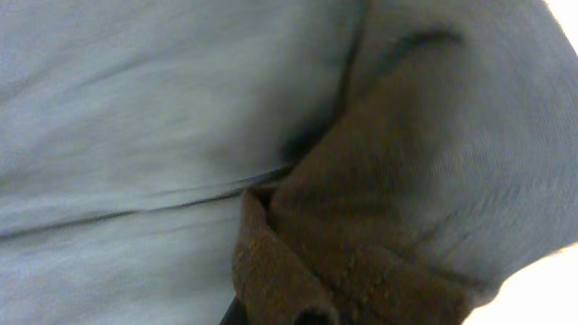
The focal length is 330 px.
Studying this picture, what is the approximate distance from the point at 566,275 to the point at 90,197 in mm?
212

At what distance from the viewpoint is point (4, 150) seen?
0.14 m

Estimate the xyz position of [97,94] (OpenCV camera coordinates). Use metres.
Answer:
(-0.081, -0.029, 0.134)

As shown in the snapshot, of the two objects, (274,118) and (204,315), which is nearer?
(274,118)

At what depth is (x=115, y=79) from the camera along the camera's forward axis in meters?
0.13

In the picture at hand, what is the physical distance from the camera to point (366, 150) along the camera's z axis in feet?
0.41

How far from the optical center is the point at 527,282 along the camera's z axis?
15.0cm

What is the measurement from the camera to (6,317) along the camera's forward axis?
160 mm

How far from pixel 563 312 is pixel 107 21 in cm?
23.6

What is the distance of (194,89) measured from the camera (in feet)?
0.43

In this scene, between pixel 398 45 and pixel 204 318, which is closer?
pixel 398 45

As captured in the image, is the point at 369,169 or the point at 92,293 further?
the point at 92,293

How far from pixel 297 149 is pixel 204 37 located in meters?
0.06

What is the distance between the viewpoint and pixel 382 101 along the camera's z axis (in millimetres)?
127

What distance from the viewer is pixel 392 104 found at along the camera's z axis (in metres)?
0.13

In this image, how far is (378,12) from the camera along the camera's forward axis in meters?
0.12

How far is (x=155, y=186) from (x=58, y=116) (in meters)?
0.05

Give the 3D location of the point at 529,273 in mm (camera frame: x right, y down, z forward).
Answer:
(107, 50, 149)

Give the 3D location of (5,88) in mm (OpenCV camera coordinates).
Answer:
(-125, -33, 137)

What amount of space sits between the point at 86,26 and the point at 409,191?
0.15 metres

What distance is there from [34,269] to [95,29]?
0.386ft
